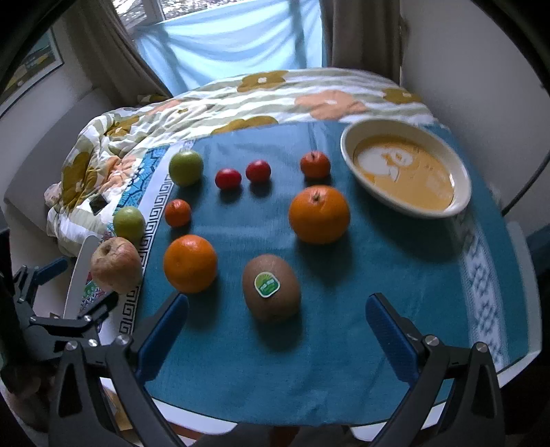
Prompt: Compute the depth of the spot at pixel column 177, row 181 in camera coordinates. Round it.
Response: 11 inches

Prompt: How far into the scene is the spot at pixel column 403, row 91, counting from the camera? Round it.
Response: 29 inches

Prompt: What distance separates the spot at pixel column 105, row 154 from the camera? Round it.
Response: 28 inches

